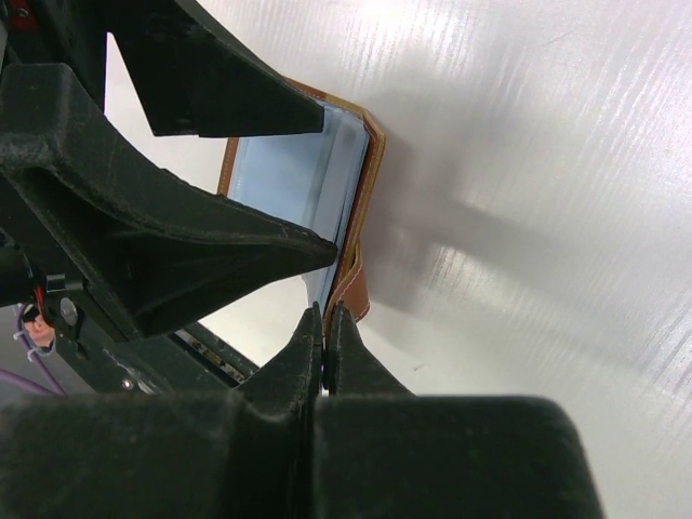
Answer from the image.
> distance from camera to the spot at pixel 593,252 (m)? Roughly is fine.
~0.18 metres
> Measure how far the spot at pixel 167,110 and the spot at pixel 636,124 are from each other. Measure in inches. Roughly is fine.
~7 inches
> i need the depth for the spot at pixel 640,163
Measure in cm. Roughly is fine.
~16 centimetres
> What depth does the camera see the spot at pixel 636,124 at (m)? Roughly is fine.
~0.16 metres
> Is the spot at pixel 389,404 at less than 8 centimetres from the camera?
yes
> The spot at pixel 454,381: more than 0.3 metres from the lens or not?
no
